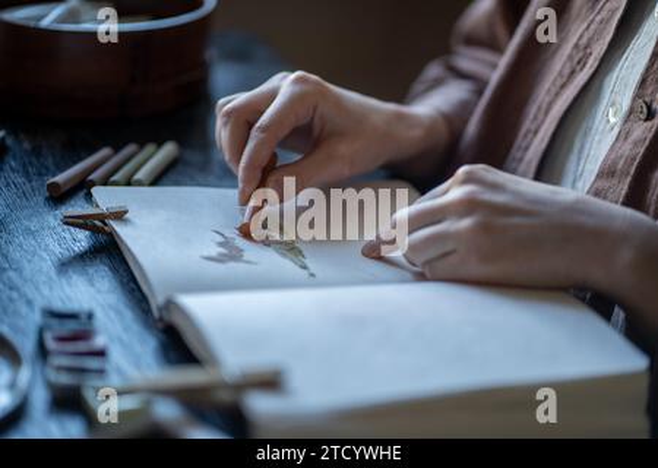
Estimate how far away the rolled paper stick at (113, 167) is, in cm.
82.2
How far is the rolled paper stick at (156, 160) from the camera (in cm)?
84.0
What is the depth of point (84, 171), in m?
0.80
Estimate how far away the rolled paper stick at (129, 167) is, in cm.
82.6
